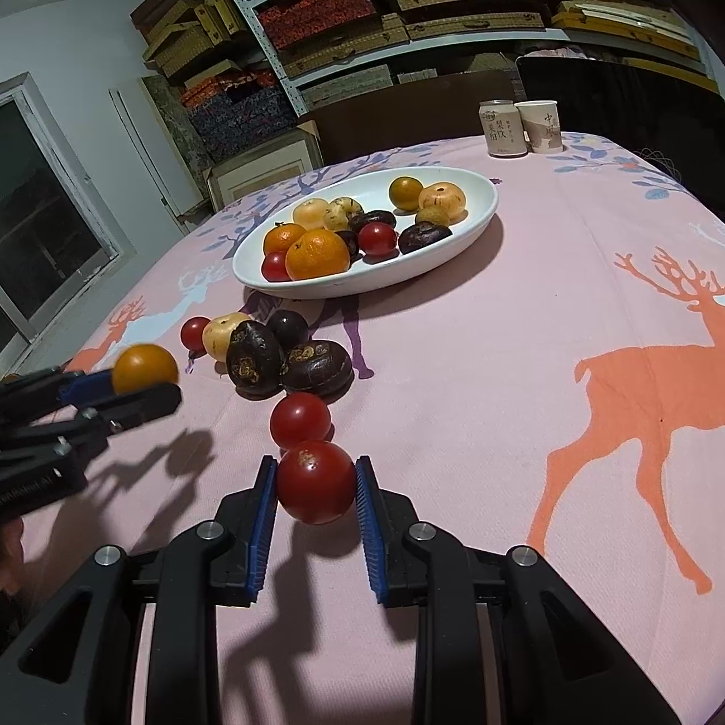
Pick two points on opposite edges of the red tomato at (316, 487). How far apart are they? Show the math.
Actual span ~ 2.9 cm
Opposite edges: (316, 440), (316, 524)
Span in the image = 524 - 440 = 84 px
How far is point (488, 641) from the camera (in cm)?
8.0
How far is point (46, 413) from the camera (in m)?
0.15
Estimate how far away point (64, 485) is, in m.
0.10
